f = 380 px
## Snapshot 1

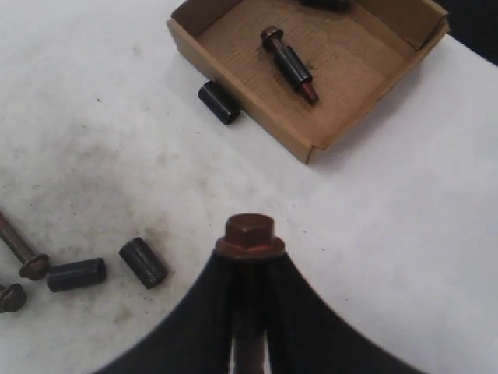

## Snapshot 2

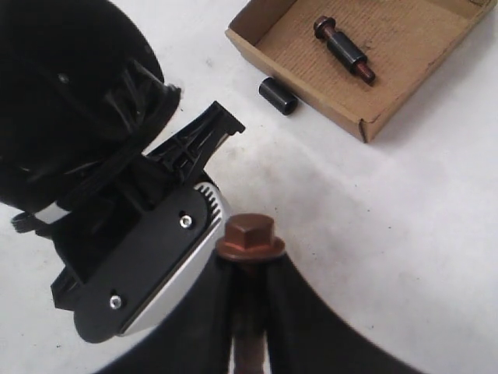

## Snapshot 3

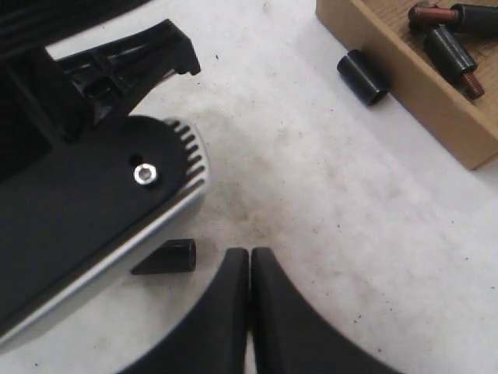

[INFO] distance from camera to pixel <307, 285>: 21.2 cm.
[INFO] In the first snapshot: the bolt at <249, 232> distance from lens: 10.9 cm.
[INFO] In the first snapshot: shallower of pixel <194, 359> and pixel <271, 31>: Pixel <194, 359>.
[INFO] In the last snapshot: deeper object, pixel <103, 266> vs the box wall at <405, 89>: The box wall at <405, 89>.
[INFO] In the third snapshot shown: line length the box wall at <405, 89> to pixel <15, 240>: 22.0 cm.
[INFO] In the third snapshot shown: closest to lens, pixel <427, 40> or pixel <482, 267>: Pixel <482, 267>.
